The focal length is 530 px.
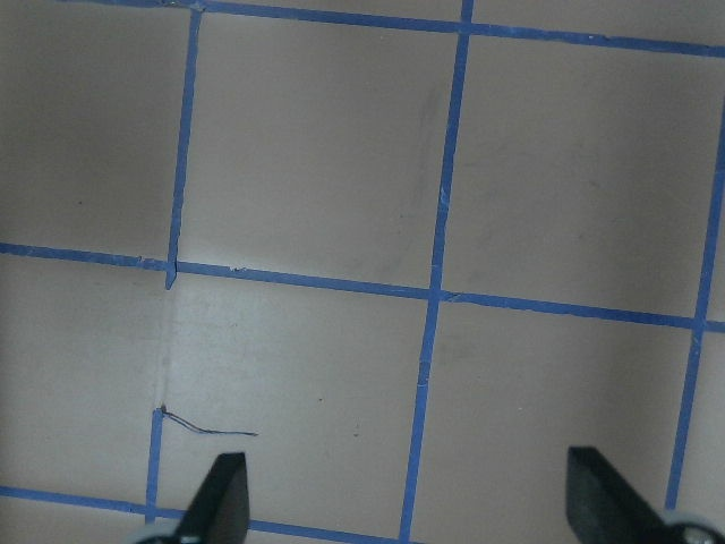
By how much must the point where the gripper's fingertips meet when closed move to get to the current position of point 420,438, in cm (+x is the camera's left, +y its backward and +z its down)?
(-4.0, -33.2, 9.7)

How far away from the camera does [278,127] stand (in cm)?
48.2

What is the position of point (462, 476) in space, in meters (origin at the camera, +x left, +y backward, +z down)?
(-0.091, -0.492, 0.191)

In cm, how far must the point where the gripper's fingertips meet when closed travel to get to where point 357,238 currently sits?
33.7

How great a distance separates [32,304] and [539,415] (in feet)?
1.612

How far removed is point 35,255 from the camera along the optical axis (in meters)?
0.502

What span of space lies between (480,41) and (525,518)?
43.9cm

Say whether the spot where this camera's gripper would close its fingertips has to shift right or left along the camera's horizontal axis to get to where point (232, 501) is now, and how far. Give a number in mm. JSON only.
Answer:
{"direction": "left", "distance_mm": 44}

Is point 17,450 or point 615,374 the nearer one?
point 615,374

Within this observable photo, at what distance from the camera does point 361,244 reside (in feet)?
1.590

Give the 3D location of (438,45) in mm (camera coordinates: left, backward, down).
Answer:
(-66, -471, -202)

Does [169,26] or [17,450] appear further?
[17,450]

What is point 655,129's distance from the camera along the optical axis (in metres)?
0.466

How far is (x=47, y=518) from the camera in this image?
515 mm

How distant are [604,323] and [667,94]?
0.210m

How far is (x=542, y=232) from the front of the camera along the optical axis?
47.6 centimetres

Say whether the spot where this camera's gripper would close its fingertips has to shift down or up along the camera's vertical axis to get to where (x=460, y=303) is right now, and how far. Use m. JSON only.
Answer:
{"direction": "up", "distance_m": 0.029}

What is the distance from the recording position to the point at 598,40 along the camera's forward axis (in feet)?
1.520

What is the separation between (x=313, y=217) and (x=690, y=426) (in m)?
0.395

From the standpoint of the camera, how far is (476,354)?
485mm

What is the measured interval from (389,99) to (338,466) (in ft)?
1.127

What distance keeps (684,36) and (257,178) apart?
399mm

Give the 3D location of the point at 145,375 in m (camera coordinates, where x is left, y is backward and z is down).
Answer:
(0.209, -0.502, 0.099)

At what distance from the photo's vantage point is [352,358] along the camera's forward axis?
0.491m
